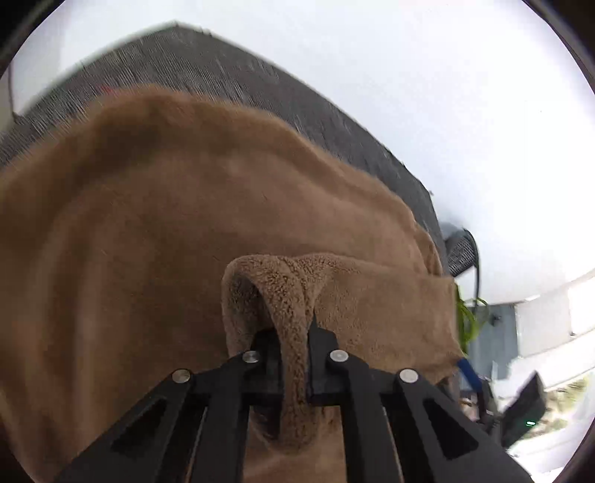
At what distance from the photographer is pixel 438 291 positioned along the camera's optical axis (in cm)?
29.1

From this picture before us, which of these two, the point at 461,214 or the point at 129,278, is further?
the point at 461,214

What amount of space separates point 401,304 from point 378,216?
10.9cm

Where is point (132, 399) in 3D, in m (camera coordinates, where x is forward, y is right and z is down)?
(0.074, -0.079, 0.072)

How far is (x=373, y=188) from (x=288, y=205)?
0.488 ft

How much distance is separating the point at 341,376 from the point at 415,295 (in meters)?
0.219

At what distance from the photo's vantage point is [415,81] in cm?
31.8

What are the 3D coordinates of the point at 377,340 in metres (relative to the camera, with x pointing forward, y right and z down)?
(0.182, 0.074, 0.077)

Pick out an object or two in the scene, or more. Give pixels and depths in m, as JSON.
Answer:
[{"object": "dark grey patterned mat", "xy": [231, 71], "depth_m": 0.244}, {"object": "brown fleece garment", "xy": [149, 230], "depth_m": 0.110}]

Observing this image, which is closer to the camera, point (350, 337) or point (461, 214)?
point (350, 337)

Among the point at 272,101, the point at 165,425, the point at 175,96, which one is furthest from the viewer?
the point at 272,101

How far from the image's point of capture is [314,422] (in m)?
0.069

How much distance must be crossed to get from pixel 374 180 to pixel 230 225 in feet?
0.714

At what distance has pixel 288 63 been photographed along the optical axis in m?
0.335

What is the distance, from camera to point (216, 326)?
117 millimetres

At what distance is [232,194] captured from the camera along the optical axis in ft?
0.494

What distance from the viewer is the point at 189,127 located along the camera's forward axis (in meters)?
0.131

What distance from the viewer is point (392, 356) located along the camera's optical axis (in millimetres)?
186
